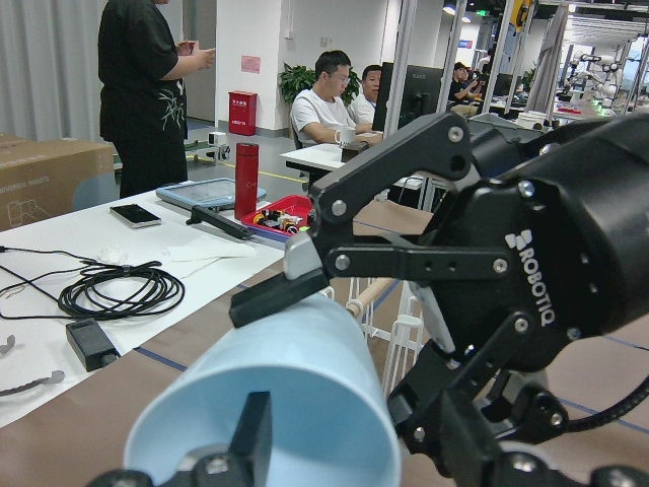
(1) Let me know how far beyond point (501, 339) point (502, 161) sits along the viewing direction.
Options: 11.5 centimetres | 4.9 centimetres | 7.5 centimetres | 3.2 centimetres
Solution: 4.9 centimetres
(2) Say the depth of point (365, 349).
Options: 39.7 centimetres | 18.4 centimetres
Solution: 18.4 centimetres
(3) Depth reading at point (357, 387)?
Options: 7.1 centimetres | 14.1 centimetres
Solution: 14.1 centimetres
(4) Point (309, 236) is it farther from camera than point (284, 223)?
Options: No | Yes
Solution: No
